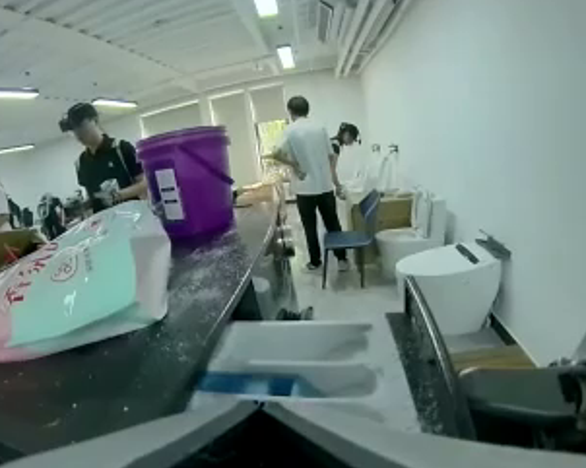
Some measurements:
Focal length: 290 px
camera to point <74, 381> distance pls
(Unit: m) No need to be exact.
About 0.14m.
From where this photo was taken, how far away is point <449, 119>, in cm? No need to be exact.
About 220cm.
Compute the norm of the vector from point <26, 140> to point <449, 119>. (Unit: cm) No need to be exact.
About 587cm.
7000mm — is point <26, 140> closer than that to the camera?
Yep.
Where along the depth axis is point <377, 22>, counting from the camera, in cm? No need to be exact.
About 308cm.
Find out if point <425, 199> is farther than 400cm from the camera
Nope.
